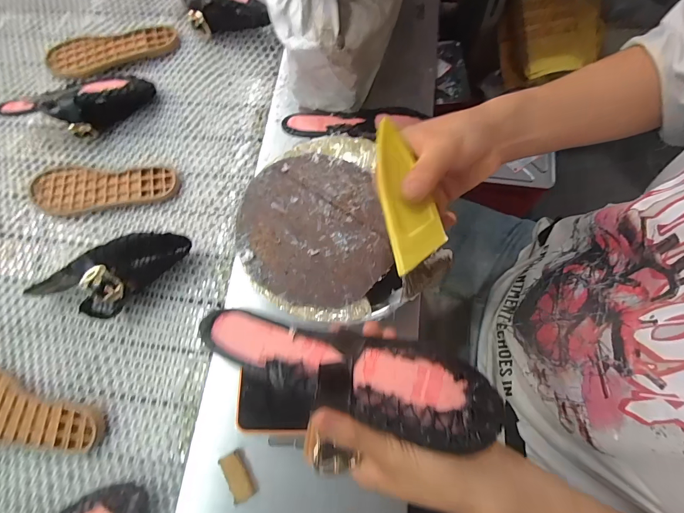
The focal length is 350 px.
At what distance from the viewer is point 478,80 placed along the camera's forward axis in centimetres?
123.5

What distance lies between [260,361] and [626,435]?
0.26 meters

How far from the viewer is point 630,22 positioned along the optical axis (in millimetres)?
1058

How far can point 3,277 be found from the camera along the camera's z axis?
492 millimetres

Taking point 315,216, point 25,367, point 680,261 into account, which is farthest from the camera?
point 25,367

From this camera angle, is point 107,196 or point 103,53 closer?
point 107,196

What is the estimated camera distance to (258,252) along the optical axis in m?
0.39

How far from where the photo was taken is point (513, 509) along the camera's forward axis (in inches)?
8.71

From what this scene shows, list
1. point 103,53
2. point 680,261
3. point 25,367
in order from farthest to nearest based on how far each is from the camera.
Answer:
point 103,53 > point 25,367 > point 680,261

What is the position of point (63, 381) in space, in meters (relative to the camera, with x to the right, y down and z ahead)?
(-0.356, 0.159, 0.445)

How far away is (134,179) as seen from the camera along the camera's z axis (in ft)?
1.69

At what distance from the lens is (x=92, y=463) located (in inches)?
16.46

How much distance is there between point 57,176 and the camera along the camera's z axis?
0.53 m

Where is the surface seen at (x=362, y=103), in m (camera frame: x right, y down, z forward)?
(0.030, -0.224, 0.507)

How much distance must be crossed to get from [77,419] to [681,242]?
2.013 feet

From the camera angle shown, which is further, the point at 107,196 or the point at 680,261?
the point at 107,196

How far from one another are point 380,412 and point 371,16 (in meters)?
0.43

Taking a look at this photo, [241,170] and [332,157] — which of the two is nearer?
[332,157]

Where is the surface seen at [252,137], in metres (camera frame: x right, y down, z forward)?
(-0.139, -0.185, 0.542)

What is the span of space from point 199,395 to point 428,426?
1.049 ft

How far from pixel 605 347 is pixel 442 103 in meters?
0.90

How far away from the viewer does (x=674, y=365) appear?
21.2 cm

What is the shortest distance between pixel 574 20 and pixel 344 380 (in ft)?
4.13
